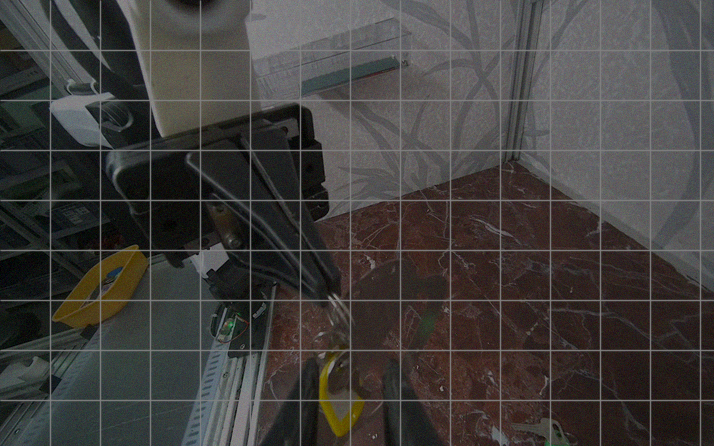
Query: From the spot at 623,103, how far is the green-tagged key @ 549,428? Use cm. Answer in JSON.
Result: {"estimate_cm": 52.8}
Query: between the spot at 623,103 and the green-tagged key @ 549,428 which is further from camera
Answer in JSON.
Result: {"estimate": "spot at 623,103"}
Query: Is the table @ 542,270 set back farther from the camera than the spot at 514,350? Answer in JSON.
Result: {"estimate": true}
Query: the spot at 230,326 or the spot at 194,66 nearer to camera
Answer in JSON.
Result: {"estimate": "spot at 194,66"}
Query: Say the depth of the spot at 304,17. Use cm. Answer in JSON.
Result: {"estimate_cm": 55.2}
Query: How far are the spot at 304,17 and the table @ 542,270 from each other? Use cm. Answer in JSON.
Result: {"estimate_cm": 68.5}
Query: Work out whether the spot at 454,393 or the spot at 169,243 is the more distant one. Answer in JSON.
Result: {"estimate": "spot at 454,393"}
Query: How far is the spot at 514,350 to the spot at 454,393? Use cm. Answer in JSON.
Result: {"estimate_cm": 11.2}
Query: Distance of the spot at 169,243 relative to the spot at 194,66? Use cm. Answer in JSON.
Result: {"estimate_cm": 8.2}
